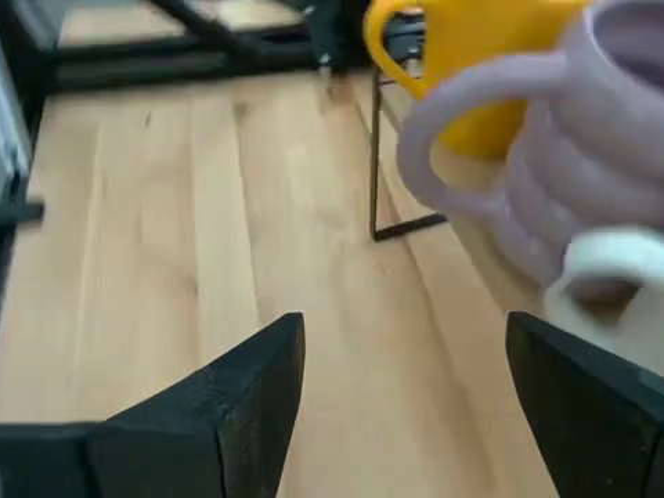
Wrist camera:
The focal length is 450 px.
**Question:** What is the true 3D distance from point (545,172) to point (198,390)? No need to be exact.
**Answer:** approx. 15 centimeters

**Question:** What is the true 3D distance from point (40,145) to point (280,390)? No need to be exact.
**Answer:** approx. 50 centimeters

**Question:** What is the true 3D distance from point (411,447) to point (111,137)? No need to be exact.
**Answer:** approx. 42 centimeters

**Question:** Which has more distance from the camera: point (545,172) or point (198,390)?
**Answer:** point (545,172)

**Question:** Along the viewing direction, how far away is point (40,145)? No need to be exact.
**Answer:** approx. 48 centimeters

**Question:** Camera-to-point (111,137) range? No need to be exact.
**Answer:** approx. 48 centimeters

